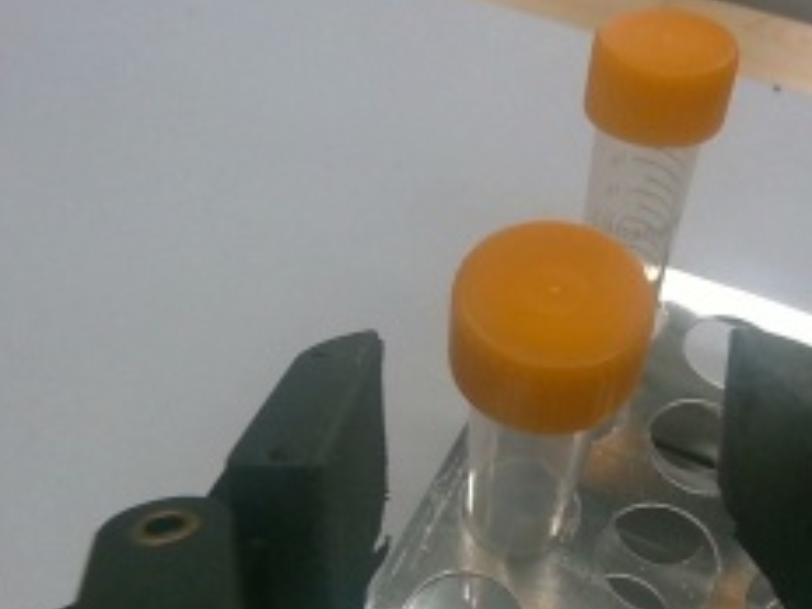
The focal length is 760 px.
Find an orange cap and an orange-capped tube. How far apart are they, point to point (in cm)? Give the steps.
Orange cap: at (554, 302), depth ~ 7.5 cm
Orange-capped tube: at (663, 68), depth ~ 10.2 cm
Gap across the image ~ 3.9 cm
Depth gap = 10.2 - 7.5 = 2.7 cm
Total distance = sqrt(gap across the image**2 + depth gap**2) = sqrt(3.9**2 + 2.7**2) = 4.7 cm
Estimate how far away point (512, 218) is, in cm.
27.0
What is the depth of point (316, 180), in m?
0.28
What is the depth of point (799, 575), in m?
0.08
